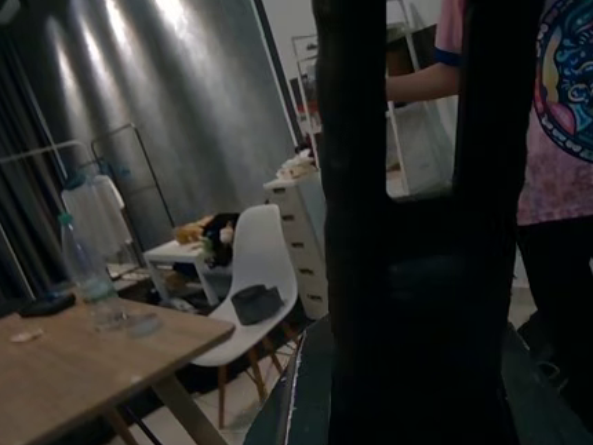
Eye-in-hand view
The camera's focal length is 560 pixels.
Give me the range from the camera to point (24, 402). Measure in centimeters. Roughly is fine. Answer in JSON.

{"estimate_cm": 106}

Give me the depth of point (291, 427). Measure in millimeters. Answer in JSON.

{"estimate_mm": 71}

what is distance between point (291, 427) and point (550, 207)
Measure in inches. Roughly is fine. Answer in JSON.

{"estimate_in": 45}

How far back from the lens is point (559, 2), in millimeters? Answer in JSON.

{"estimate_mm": 963}

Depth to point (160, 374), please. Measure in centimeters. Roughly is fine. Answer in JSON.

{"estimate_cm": 99}

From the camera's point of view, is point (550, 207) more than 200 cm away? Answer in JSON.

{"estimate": false}

